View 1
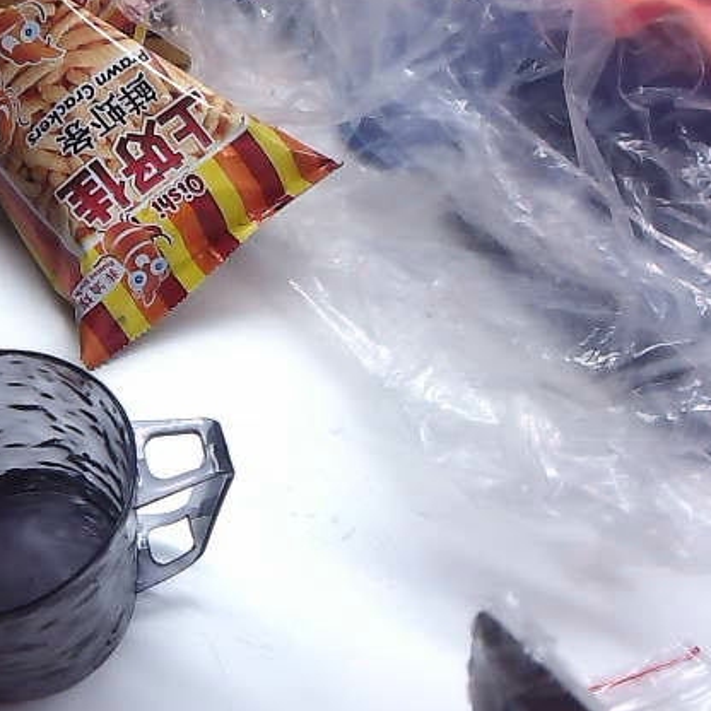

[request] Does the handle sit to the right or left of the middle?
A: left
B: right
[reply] A: left
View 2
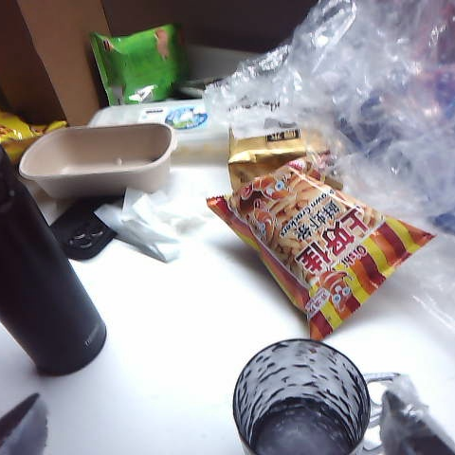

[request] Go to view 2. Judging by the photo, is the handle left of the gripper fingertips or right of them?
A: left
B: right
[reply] B: right
